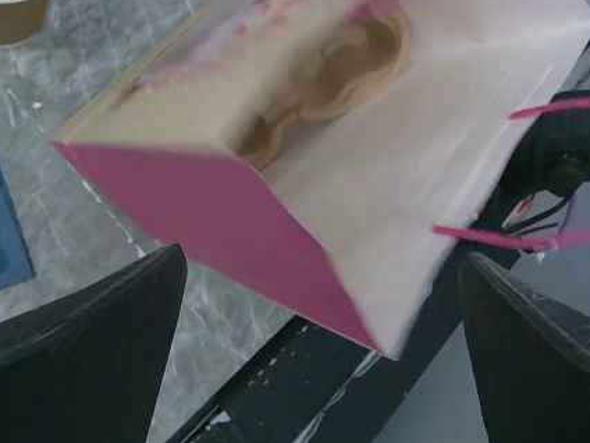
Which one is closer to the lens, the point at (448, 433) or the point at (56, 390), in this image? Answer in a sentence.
Of the point at (56, 390) and the point at (448, 433), the one nearer the lens is the point at (56, 390).
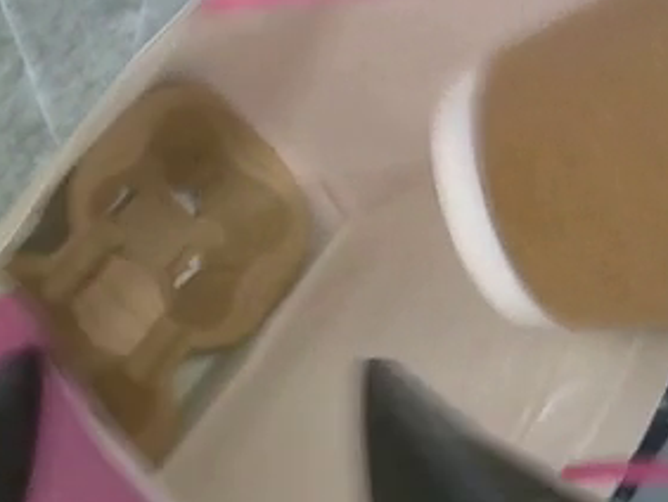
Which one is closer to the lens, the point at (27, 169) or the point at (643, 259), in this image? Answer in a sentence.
Of the point at (643, 259) and the point at (27, 169), the one nearer the lens is the point at (643, 259).
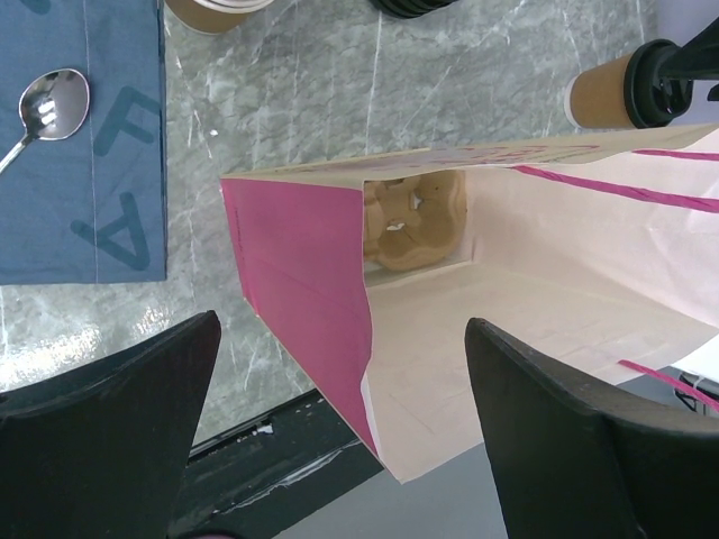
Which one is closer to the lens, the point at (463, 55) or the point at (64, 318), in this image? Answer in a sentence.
Of the point at (64, 318) and the point at (463, 55), the one nearer the lens is the point at (64, 318).
